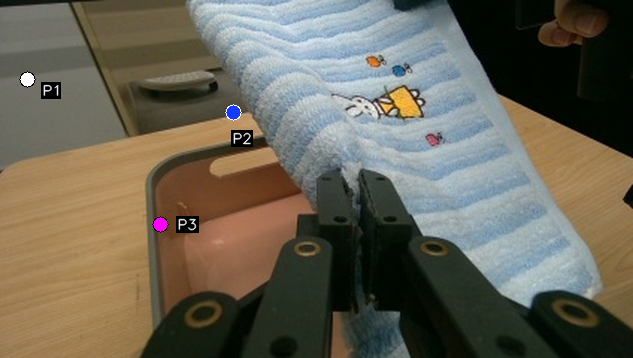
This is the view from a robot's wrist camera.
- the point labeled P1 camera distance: 108 centimetres
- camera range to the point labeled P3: 26 centimetres
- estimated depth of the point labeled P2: 169 centimetres
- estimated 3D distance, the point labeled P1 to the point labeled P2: 81 centimetres
